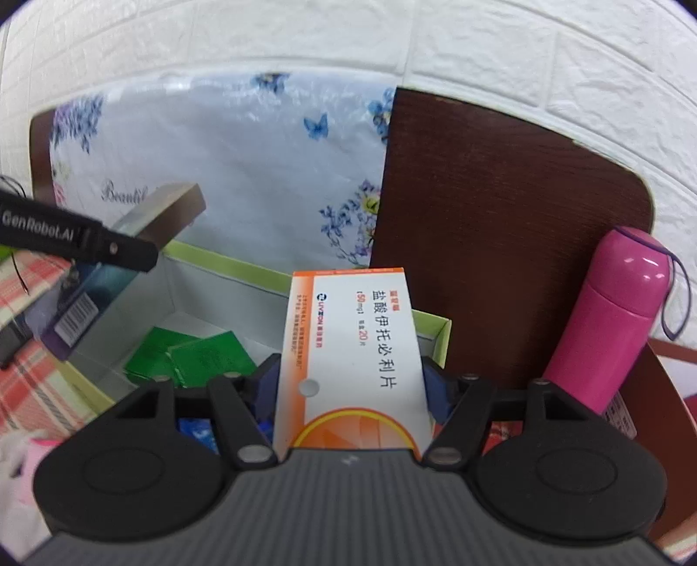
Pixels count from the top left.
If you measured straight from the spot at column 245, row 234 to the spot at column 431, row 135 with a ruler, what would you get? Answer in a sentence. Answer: distance from the spot at column 245, row 234 to the spot at column 431, row 135 is roughly 16.3 centimetres
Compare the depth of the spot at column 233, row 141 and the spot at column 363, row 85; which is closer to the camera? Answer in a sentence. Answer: Comparing the spot at column 233, row 141 and the spot at column 363, row 85, the smaller distance from the camera belongs to the spot at column 363, row 85.
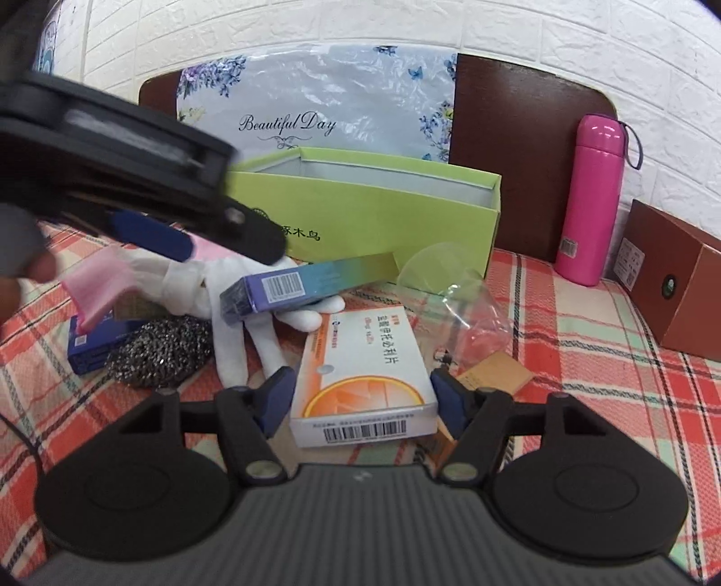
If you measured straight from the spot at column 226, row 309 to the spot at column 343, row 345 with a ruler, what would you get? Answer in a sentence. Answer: distance from the spot at column 226, row 309 to the spot at column 343, row 345 is roughly 8.3 centimetres
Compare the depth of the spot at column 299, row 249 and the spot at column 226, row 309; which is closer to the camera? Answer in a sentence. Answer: Comparing the spot at column 299, row 249 and the spot at column 226, row 309, the smaller distance from the camera belongs to the spot at column 226, row 309.
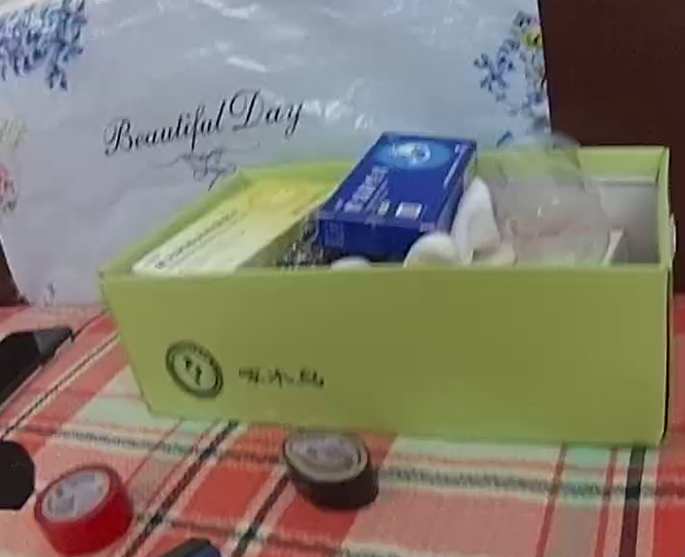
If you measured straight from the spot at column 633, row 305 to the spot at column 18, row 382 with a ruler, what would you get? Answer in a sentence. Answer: distance from the spot at column 633, row 305 to the spot at column 18, row 382 is roughly 40.0 centimetres
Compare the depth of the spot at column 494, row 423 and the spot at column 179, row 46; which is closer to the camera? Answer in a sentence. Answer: Comparing the spot at column 494, row 423 and the spot at column 179, row 46, the smaller distance from the camera belongs to the spot at column 494, row 423.
